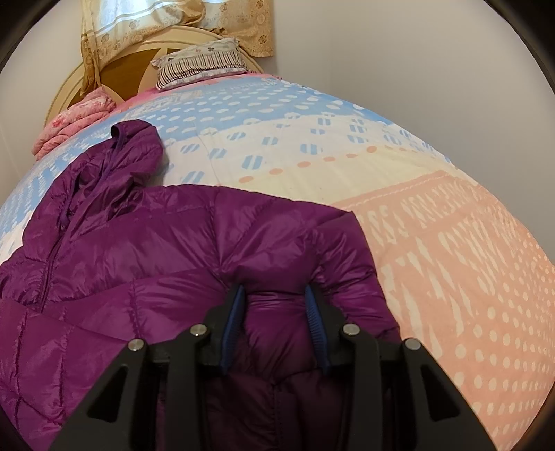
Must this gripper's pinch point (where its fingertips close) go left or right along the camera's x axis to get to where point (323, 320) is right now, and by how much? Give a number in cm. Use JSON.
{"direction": "right", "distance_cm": 2.1}

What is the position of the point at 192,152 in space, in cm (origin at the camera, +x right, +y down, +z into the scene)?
(-10.6, -11.5, 25.9)

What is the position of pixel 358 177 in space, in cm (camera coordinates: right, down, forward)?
(8.9, -6.0, 19.6)

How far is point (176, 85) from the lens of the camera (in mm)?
876

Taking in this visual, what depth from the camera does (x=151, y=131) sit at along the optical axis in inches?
9.73

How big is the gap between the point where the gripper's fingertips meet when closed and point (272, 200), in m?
0.07

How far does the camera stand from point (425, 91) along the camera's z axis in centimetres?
70.5

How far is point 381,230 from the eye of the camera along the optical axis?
14.8 centimetres

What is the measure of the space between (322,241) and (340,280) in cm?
2.4

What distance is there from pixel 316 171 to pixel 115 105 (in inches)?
59.31

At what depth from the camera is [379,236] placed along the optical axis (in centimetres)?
14.4

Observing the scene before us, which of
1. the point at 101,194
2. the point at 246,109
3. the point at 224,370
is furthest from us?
the point at 246,109

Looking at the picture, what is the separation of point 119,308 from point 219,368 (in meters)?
0.08

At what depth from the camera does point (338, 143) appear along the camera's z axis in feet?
0.81

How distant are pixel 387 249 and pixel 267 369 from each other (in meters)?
0.11

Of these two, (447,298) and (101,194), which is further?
(101,194)

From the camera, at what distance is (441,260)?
12.3 centimetres

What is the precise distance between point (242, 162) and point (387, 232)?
0.542 ft

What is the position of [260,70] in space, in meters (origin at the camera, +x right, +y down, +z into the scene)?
(-0.072, -1.190, 1.177)

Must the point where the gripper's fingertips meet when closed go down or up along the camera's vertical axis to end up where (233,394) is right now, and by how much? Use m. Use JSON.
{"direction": "down", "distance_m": 0.030}

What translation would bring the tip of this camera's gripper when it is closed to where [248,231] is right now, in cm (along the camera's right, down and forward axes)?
(-1.5, -3.9, 0.4)

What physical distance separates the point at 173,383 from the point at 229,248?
89 millimetres

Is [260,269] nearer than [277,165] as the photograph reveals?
Yes

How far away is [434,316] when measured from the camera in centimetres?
9.6

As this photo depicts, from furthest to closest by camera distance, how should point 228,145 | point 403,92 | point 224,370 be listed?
point 403,92
point 228,145
point 224,370

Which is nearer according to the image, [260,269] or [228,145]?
[260,269]

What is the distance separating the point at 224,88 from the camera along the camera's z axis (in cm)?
59.8
